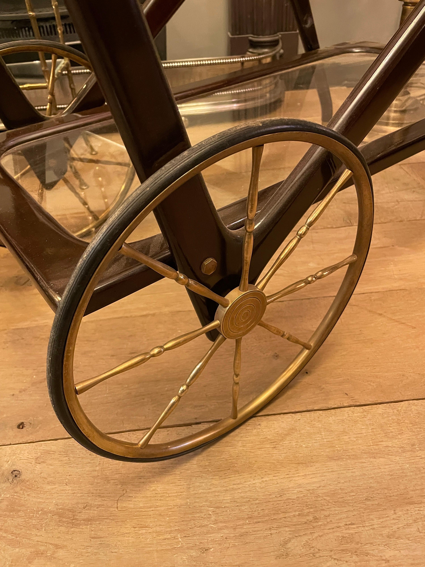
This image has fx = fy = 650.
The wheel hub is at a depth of 58.0 cm.
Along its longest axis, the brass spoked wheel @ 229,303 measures 33.1 cm.
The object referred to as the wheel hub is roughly 5.3 cm long.
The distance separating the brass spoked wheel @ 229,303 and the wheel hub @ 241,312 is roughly 2.3 cm.
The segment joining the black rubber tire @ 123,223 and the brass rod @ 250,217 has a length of 11.5 cm.
